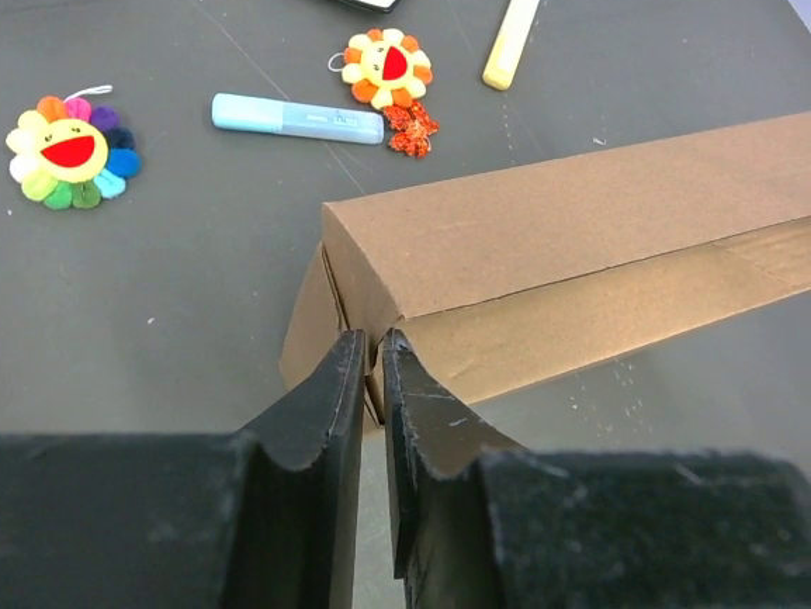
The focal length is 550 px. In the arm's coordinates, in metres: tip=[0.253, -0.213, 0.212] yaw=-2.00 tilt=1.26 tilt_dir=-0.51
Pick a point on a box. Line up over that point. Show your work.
Box: at (527, 274)
Where the gripper would land: (371, 343)
Offset right in the picture ≈ 0.042 m
Offset up in the picture ≈ 0.019 m
Picture right, in the arm's axes = (cos(yaw), sin(yaw)) = (cos(-2.00), sin(-2.00)) = (-0.416, -0.909)
Picture up, in the arm's axes = (-sin(yaw), cos(yaw)) = (0.909, -0.416)
Move = offset right × picture right + offset up × picture up = 0.042 × (-0.416, -0.909) + 0.019 × (0.909, -0.416) = (0.000, -0.046) m
Goal = tip + move = (0.253, -0.213) + (0.000, -0.046) = (0.253, -0.259) m
Distance to move = √(0.000² + (-0.046)²) = 0.046 m
Lined up to begin with (within 0.02 m)? 0.046 ≥ 0.02, so no
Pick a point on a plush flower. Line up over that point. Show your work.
Plush flower: at (75, 159)
Where the gripper would land: (371, 343)
Offset right in the picture ≈ -0.143 m
Offset up in the picture ≈ 0.146 m
Picture right, in the arm's axes = (cos(yaw), sin(yaw)) = (cos(-2.00), sin(-2.00)) = (-0.416, -0.909)
Picture up, in the arm's axes = (-sin(yaw), cos(yaw)) = (0.909, -0.416)
Move = offset right × picture right + offset up × picture up = -0.143 × (-0.416, -0.909) + 0.146 × (0.909, -0.416) = (0.192, 0.069) m
Goal = tip + move = (0.253, -0.213) + (0.192, 0.069) = (0.445, -0.144) m
Distance to move = √(0.192² + 0.069²) = 0.204 m
Lined up to begin with (within 0.02 m)? 0.204 ≥ 0.02, so no
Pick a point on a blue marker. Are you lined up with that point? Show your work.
Blue marker: at (238, 113)
Where the gripper would land: (371, 343)
Offset right in the picture ≈ -0.051 m
Offset up in the picture ≈ 0.194 m
Picture right, in the arm's axes = (cos(yaw), sin(yaw)) = (cos(-2.00), sin(-2.00)) = (-0.416, -0.909)
Picture up, in the arm's axes = (-sin(yaw), cos(yaw)) = (0.909, -0.416)
Move = offset right × picture right + offset up × picture up = -0.051 × (-0.416, -0.909) + 0.194 × (0.909, -0.416) = (0.198, -0.034) m
Goal = tip + move = (0.253, -0.213) + (0.198, -0.034) = (0.451, -0.247) m
Distance to move = √(0.198² + (-0.034)²) = 0.201 m
Lined up (within 0.02 m)? 0.201 ≥ 0.02, so no
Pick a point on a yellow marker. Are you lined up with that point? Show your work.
Yellow marker: at (506, 52)
Where the gripper would land: (371, 343)
Offset right in the picture ≈ 0.151 m
Offset up in the picture ≈ 0.291 m
Picture right, in the arm's axes = (cos(yaw), sin(yaw)) = (cos(-2.00), sin(-2.00)) = (-0.416, -0.909)
Picture up, in the arm's axes = (-sin(yaw), cos(yaw)) = (0.909, -0.416)
Move = offset right × picture right + offset up × picture up = 0.151 × (-0.416, -0.909) + 0.291 × (0.909, -0.416) = (0.202, -0.258) m
Goal = tip + move = (0.253, -0.213) + (0.202, -0.258) = (0.455, -0.471) m
Distance to move = √(0.202² + (-0.258)²) = 0.328 m
Lined up (within 0.02 m)? 0.328 ≥ 0.02, so no
